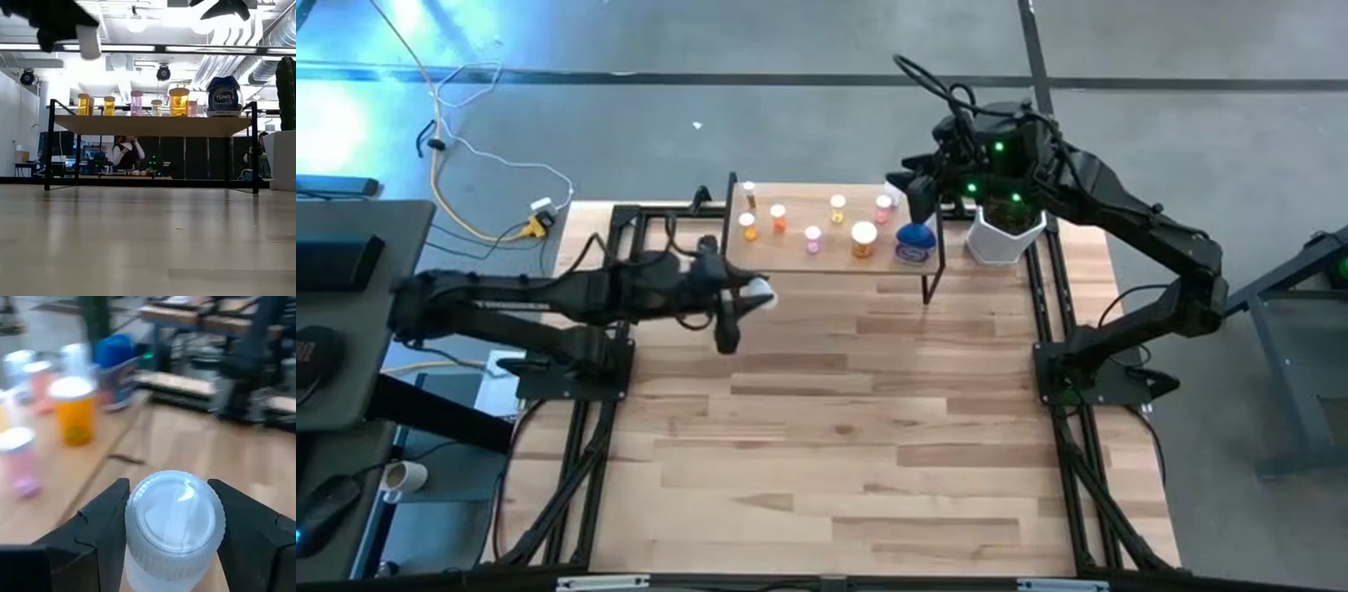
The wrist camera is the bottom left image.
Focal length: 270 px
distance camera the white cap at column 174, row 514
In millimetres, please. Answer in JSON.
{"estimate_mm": 87}

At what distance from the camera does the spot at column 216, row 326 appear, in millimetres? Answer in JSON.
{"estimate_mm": 1519}

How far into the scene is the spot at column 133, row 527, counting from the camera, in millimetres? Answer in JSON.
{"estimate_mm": 87}

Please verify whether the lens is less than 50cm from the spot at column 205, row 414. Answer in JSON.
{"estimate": false}

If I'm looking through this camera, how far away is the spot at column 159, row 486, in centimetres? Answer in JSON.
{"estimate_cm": 9.2}

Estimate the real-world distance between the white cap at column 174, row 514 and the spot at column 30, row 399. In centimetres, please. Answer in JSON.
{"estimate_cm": 36.0}

